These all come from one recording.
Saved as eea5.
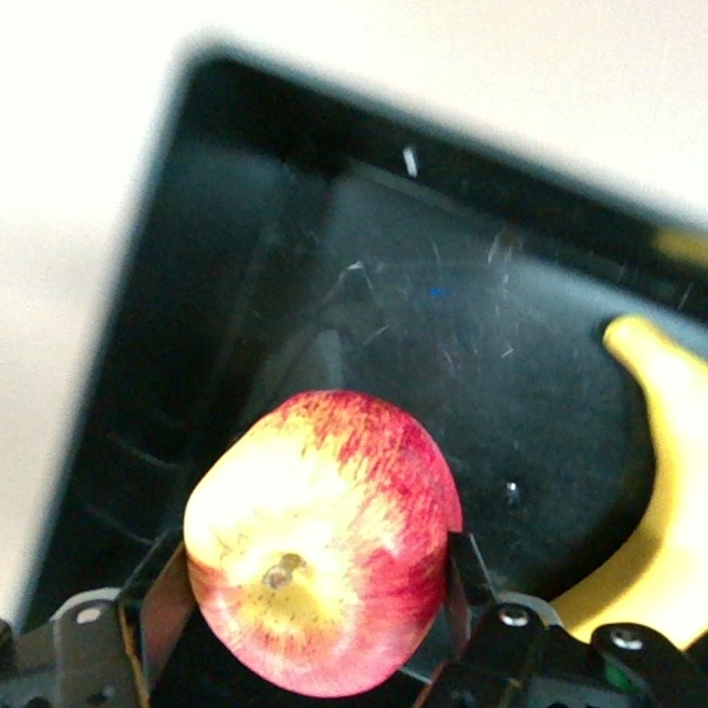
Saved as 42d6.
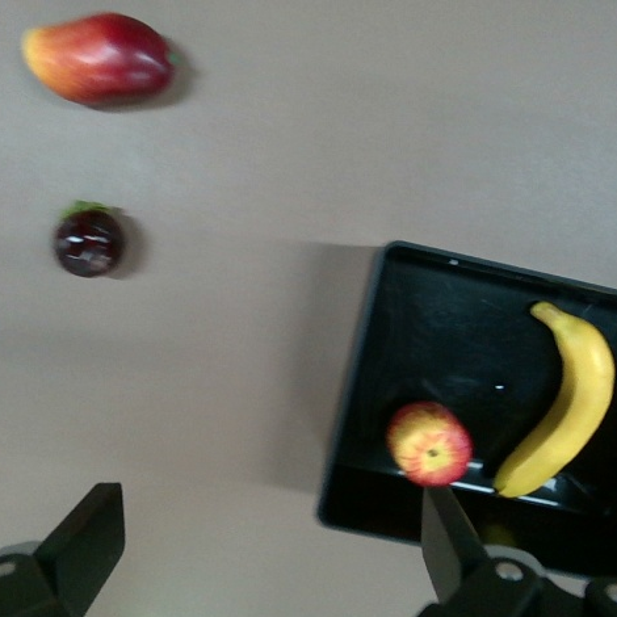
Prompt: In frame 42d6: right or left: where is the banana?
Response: right

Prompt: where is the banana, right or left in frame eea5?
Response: right

